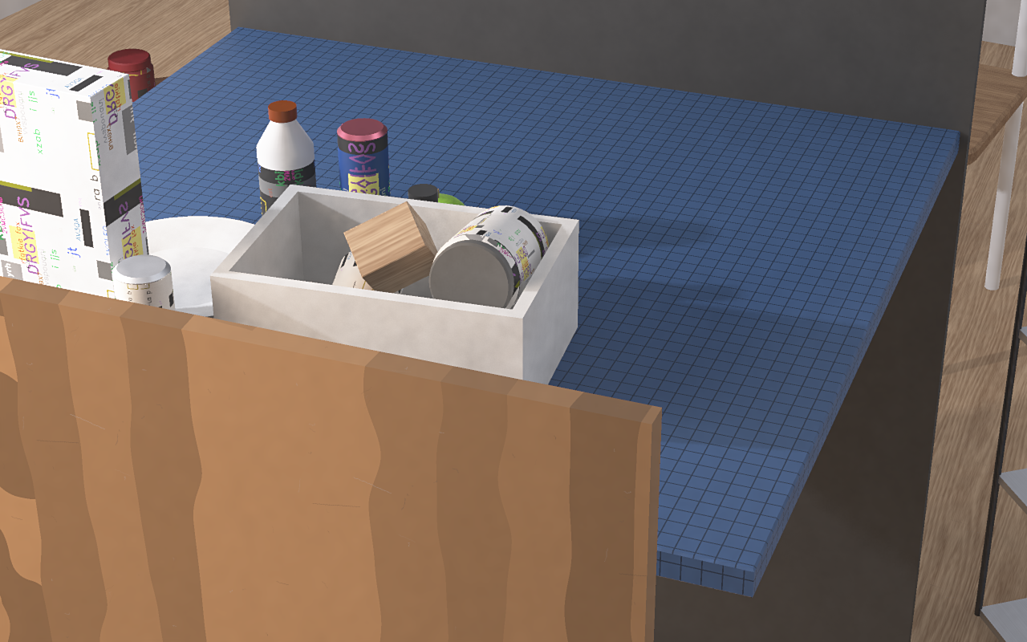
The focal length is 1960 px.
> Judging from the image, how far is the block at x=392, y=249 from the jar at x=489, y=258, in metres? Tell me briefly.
I get 0.10 m.
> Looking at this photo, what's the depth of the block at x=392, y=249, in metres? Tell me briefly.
Roughly 1.81 m from the viewpoint.
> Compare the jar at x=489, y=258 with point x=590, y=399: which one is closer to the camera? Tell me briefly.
Point x=590, y=399 is in front.
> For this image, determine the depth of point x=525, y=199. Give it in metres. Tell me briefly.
I'd estimate 2.22 m.
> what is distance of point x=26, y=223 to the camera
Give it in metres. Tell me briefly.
I'd say 1.85 m.
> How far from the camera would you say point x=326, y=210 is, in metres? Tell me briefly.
1.97 m from the camera.
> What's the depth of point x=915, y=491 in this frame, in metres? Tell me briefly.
It's roughly 2.63 m from the lens.
